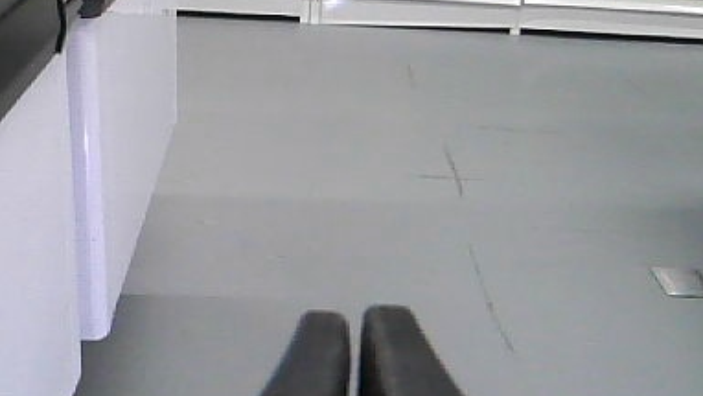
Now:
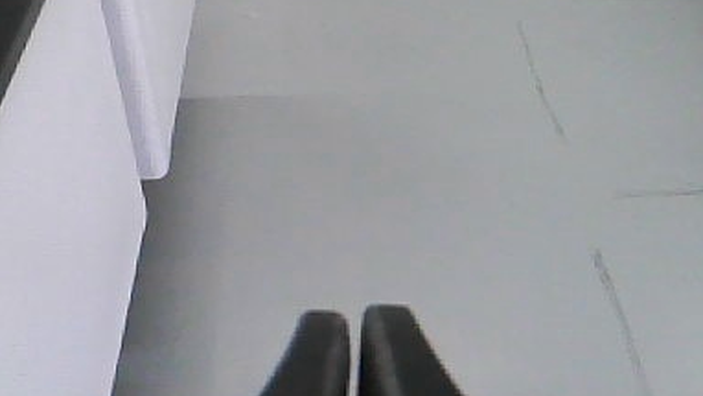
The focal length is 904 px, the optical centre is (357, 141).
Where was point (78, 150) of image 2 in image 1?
[26, 260]
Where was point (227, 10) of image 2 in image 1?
[182, 214]
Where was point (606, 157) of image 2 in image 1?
[556, 374]
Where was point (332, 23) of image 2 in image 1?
[286, 232]
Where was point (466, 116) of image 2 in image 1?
hidden
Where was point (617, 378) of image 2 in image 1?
out of view
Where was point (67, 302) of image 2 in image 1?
out of view
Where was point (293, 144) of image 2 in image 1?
[237, 343]
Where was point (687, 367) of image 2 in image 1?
out of view
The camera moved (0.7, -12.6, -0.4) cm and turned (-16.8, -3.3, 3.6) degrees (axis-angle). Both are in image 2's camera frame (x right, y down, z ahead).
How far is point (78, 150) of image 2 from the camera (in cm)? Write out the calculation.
Match in image 1: (26, 260)
Lens distortion: small
Corrected for the turn = (26, 260) rotated by (16.8, 3.3, -3.6) degrees = (83, 12)
Disparity in y = 12 - 150 = -138 px
Pixels from centre = 12 - 141 = -129 px
Depth = (focal length * move down - pixels from centre * move ahead) / disparity = (904 * (-12.6) - (-129) * (-0.4)) / (-138) = (-11390.4 - 51.6) / (-138) = -11442 / (-138) = 82.9 cm
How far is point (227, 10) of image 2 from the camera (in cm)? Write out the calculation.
Match in image 1: (182, 214)
Lens distortion: small
Corrected for the turn = (182, 214) rotated by (16.8, 3.3, -3.6) degrees = (230, -44)
Disparity in y = -44 - 10 = -54 px
Pixels from centre = -44 - 141 = -185 px
Depth = (focal length * move down - pixels from centre * move ahead) / disparity = (904 * (-12.6) - (-185) * (-0.4)) / (-54) = (-11390.4 - 74) / (-54) = -11464.4 / (-54) = 212.3 cm
